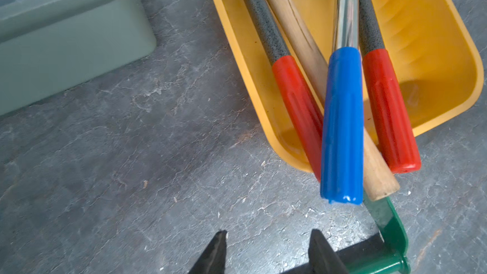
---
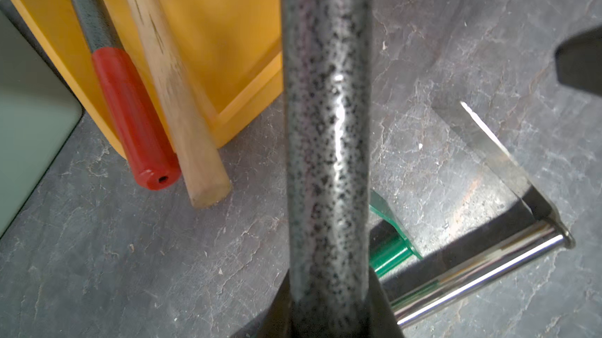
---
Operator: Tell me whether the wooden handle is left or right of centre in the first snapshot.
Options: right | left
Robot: right
